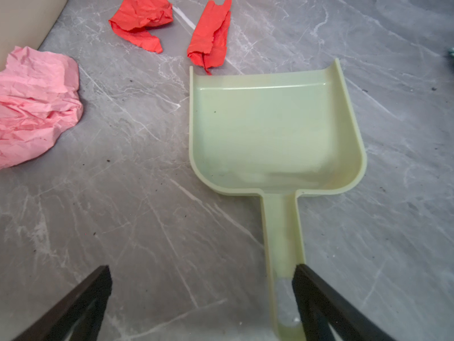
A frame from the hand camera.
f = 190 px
Question: When the gripper slides sideways to push the pale green dustpan, which side of the gripper leads, left or right, from the camera's view?
Answer: Right

Question: If the arms must not cross, with one working from the image's left and the other from its right, which object goes to the left arm, the pink wad or the pale green dustpan?
Answer: The pink wad

Question: If the photo were rotated a quarter turn clockwise, would the pink wad end up nearer the top or bottom?
Answer: Top

